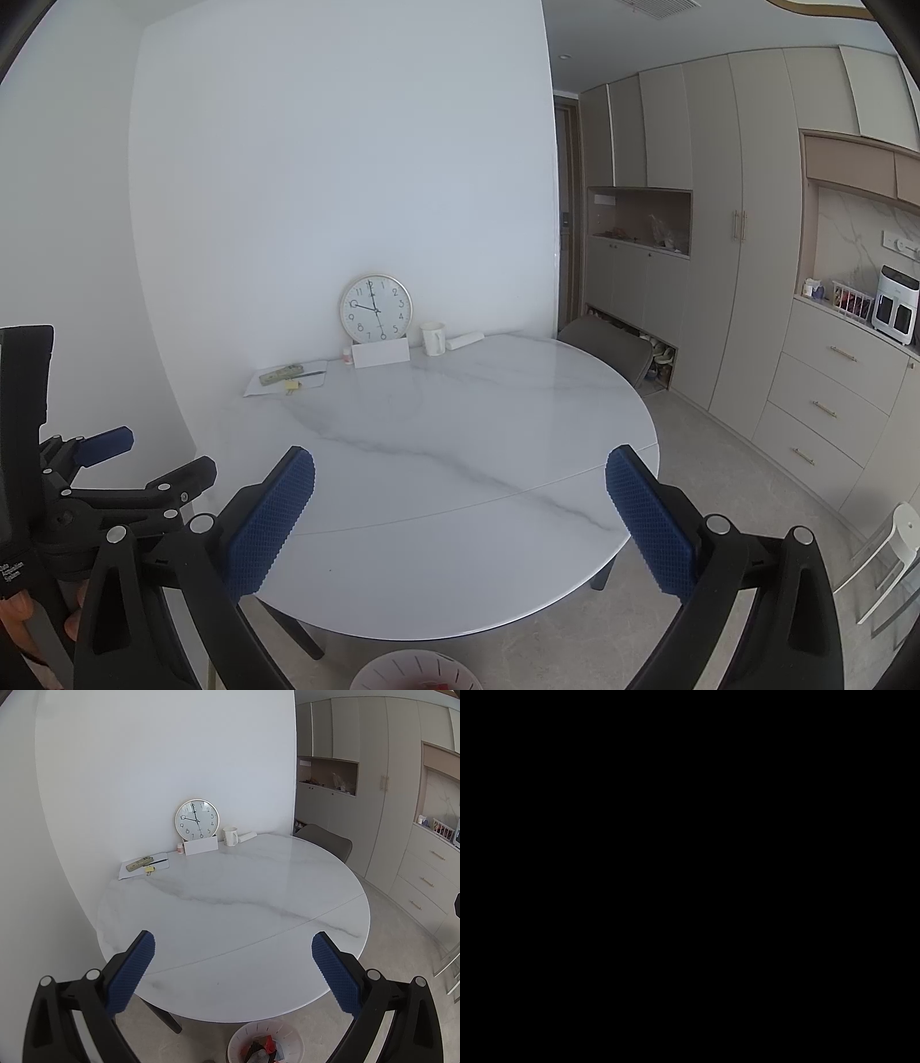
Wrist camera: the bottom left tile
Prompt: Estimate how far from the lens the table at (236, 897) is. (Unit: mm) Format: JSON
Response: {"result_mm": 776}

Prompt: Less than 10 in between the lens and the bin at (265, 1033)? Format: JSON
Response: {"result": false}

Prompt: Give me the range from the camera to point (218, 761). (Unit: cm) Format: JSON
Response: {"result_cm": 94.9}

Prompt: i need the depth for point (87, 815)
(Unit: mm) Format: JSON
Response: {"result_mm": 792}

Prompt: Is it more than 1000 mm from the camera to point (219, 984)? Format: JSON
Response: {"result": false}

